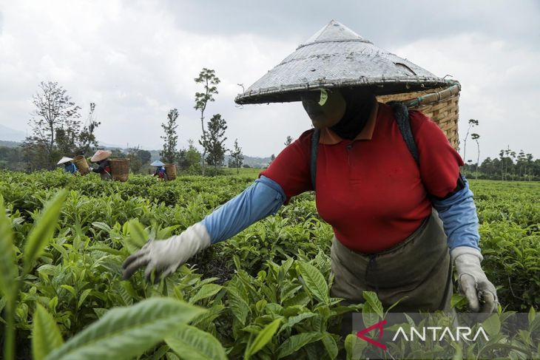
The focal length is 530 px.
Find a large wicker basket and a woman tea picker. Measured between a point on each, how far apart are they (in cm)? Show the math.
Large wicker basket: pixel (434, 107), depth ≈ 159.8 cm
Woman tea picker: pixel (357, 180), depth ≈ 138.5 cm
Difference in the image plane ≈ 34.9 cm
Depth difference = 159.8 - 138.5 = 21.3 cm
Distance = √(difference in the image plane² + depth difference²) = √(34.9² + 21.3²) = 40.9 cm
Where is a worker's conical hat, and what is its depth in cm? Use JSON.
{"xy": [339, 69], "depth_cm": 120.3}
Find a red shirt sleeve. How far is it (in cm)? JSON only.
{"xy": [435, 156], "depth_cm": 133.5}
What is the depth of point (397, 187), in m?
1.356
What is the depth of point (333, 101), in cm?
135.5
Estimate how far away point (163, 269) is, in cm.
114.1
